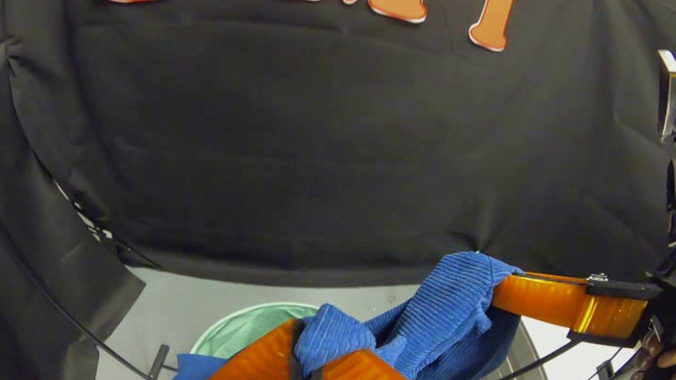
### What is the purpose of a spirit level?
A spirit level is used to check whether a surface is perfectly horizontal or vertical.

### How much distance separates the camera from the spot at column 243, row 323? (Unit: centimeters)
53.4 cm

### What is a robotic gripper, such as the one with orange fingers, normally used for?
It is normally used for grasping, holding and moving objects.

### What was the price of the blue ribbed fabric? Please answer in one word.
Unknown.

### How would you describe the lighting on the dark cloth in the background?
Dim and fairly even.

